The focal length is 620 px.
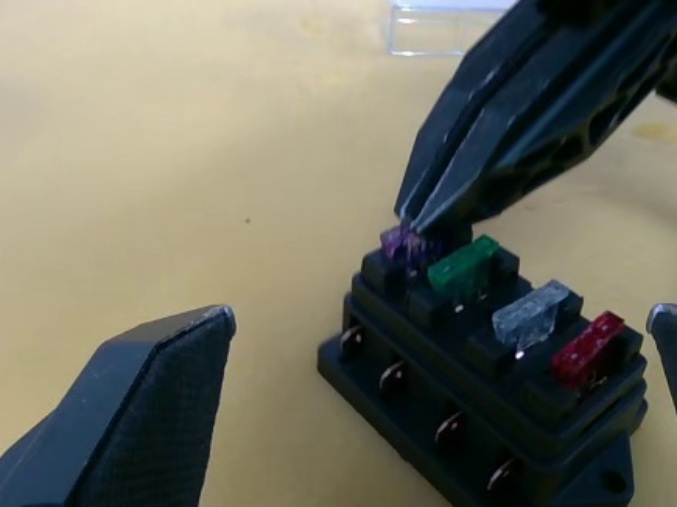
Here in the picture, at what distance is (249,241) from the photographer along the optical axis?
0.19m

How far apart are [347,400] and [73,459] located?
92 millimetres

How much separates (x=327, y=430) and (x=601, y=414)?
60 mm

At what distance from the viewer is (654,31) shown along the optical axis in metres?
0.13

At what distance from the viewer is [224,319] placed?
103mm

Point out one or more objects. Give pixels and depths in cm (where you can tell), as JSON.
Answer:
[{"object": "black fuse box", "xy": [486, 403], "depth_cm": 12.0}, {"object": "purple fuse", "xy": [399, 238], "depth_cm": 13.9}, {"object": "clear cover", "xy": [455, 14]}]

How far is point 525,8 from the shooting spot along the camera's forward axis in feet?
0.47

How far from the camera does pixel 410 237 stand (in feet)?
0.45

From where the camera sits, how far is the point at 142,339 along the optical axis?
81 mm

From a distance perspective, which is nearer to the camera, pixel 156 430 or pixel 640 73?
pixel 156 430

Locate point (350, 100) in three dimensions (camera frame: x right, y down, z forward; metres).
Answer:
(0.005, -0.062, 0.253)

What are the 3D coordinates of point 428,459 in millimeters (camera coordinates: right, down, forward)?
(19, 44, 130)

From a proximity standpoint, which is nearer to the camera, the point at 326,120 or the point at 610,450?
the point at 610,450

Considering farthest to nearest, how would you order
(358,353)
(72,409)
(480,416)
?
(358,353), (480,416), (72,409)

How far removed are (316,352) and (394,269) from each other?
37 mm

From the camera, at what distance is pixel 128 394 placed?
7.0 centimetres

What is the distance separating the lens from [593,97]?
12.6 centimetres

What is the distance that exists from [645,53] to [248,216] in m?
0.12
